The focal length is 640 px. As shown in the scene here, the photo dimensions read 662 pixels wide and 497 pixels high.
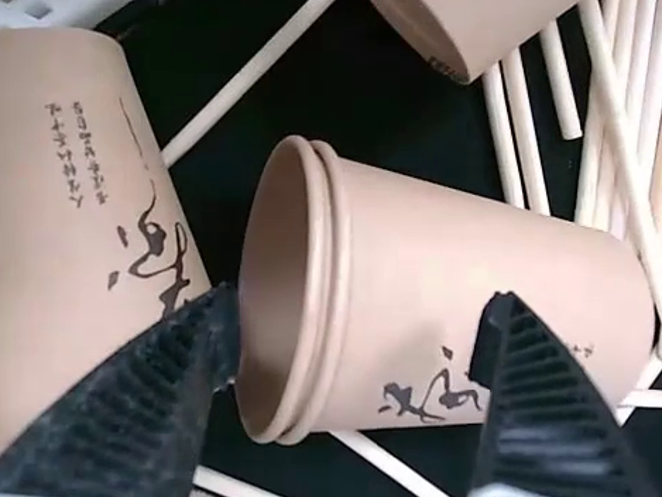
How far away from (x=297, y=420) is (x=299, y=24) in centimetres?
11.2

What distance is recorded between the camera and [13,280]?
0.417ft

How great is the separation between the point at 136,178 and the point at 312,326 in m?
0.051

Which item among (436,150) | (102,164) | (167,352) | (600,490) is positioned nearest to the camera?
(600,490)

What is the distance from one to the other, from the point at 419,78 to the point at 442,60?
0.102ft

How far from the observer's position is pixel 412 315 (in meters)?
0.145

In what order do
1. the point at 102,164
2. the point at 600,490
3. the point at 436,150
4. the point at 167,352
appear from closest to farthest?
the point at 600,490
the point at 167,352
the point at 102,164
the point at 436,150

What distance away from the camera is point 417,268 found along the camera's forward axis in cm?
14.5

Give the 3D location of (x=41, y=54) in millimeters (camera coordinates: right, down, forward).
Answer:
(-64, -43, 136)

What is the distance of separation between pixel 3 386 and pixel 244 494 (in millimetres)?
95

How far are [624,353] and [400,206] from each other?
0.079 metres

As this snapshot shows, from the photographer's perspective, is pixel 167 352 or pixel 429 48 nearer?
pixel 167 352

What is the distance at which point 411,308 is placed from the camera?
0.474ft

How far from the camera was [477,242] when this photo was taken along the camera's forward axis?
15.8 cm

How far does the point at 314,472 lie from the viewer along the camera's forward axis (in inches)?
8.05

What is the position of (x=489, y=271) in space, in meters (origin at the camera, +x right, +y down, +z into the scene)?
(0.037, 0.005, 0.156)

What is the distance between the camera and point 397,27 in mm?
177

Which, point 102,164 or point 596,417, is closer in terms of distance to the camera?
point 596,417

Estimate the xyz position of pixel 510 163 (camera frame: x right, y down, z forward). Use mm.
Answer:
(55, -26, 202)

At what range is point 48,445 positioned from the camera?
3.47 inches

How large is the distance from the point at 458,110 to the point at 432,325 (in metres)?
0.080

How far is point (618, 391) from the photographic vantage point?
7.23 inches

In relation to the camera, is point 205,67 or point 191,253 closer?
point 191,253
